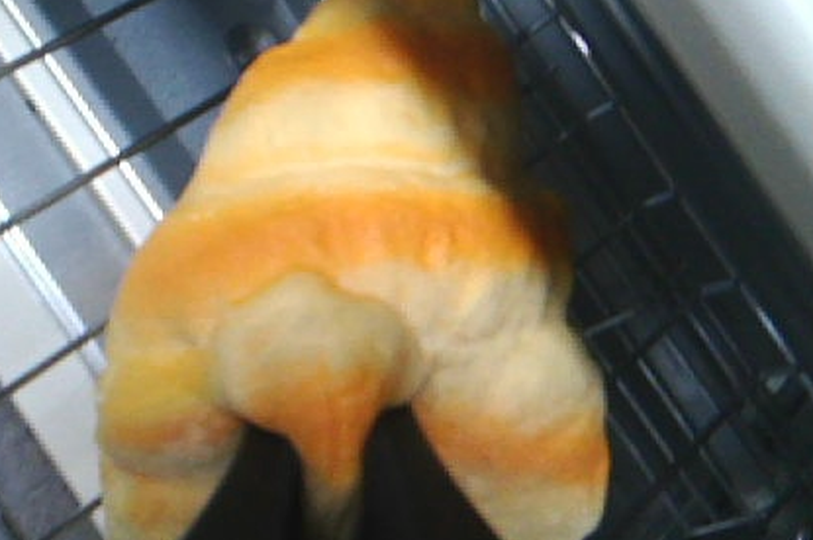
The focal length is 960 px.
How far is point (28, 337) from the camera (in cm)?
19.3
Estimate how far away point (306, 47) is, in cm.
13.0
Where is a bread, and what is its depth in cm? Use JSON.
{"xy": [357, 259], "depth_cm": 11.0}
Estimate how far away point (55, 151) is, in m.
0.202
